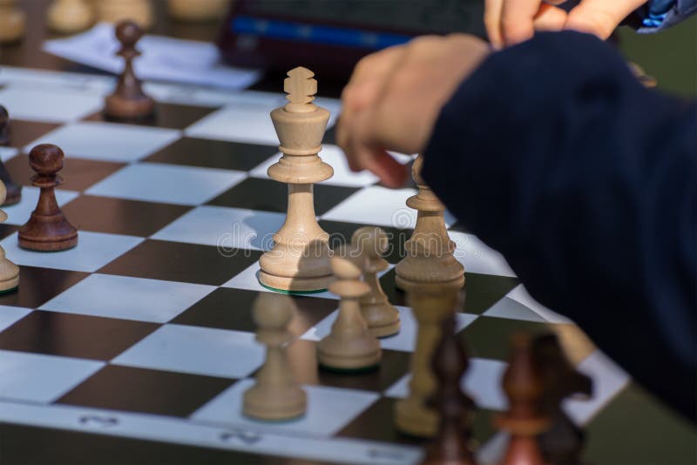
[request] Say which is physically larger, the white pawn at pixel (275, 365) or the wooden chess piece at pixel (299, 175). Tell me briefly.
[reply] The wooden chess piece is the larger one.
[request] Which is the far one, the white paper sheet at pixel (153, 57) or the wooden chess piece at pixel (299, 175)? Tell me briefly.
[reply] It would be the white paper sheet.
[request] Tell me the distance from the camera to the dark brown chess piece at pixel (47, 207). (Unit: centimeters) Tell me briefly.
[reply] Looks like 82.3 cm.
